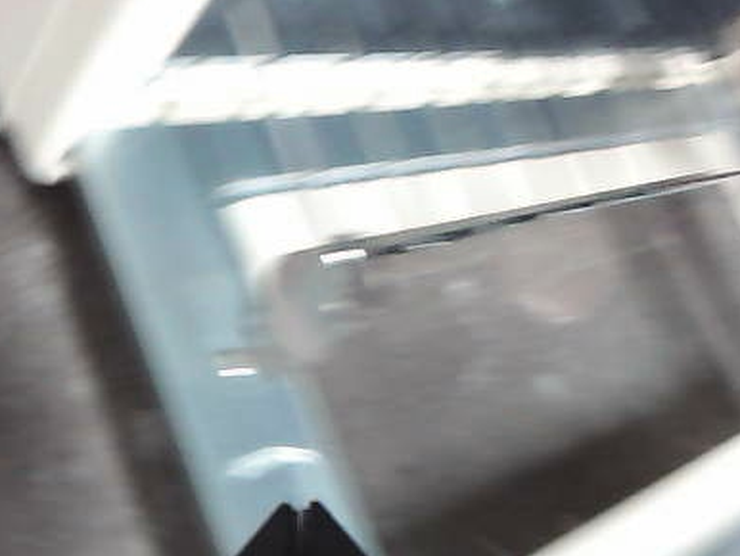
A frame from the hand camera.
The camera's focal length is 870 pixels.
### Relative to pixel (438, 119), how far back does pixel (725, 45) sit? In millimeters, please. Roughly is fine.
100

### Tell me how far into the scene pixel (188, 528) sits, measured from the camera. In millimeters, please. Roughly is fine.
209

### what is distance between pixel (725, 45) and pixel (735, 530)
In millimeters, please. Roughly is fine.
197

